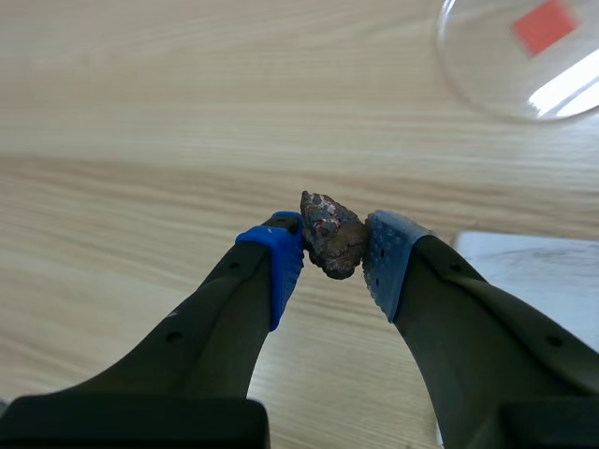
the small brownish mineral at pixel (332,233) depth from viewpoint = 0.127 metres
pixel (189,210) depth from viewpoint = 0.235 metres
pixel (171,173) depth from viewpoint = 0.243 metres
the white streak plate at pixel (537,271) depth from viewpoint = 0.151 metres
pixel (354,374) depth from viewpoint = 0.191 metres
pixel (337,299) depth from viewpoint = 0.196 metres
